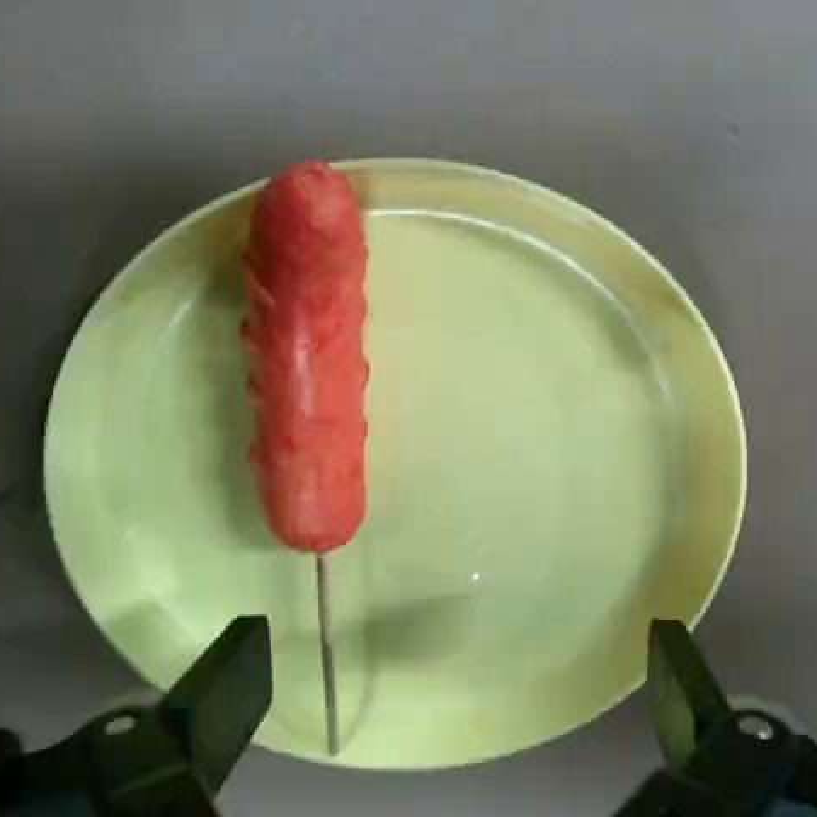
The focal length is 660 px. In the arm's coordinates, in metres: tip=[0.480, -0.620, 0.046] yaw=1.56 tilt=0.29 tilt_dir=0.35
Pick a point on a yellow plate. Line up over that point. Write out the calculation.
Yellow plate: at (513, 511)
Where the gripper would land: (456, 530)
Error right in the picture: about 0.017 m
Error up in the picture: about 0.005 m
Picture right, in the arm's axes = (cos(yaw), sin(yaw)) = (cos(1.56), sin(1.56)) = (0.011, 1.000)
Picture up, in the arm's axes = (-sin(yaw), cos(yaw)) = (-1.000, 0.011)
Move = error right * picture right + error up * picture up = 0.017 * (0.011, 1.000) + 0.005 * (-1.000, 0.011) = (-0.005, 0.017) m
Goal = tip + move = (0.480, -0.620) + (-0.005, 0.017) = (0.475, -0.603) m
Length of the move = sqrt((-0.005)^2 + 0.017^2) = 0.018 m
Already lined up (within 0.02 m)? 0.018 < 0.02, so yes
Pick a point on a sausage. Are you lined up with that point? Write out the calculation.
Sausage: at (308, 356)
Where the gripper would land: (456, 530)
Error right in the picture: about -0.029 m
Error up in the picture: about 0.067 m
Picture right, in the arm's axes = (cos(yaw), sin(yaw)) = (cos(1.56), sin(1.56)) = (0.011, 1.000)
Picture up, in the arm's axes = (-sin(yaw), cos(yaw)) = (-1.000, 0.011)
Move = error right * picture right + error up * picture up = -0.029 * (0.011, 1.000) + 0.067 * (-1.000, 0.011) = (-0.067, -0.028) m
Goal = tip + move = (0.480, -0.620) + (-0.067, -0.028) = (0.413, -0.648) m
Length of the move = sqrt((-0.067)^2 + (-0.028)^2) = 0.073 m
Lined up (within 0.02 m)? 0.073 >= 0.02, so no
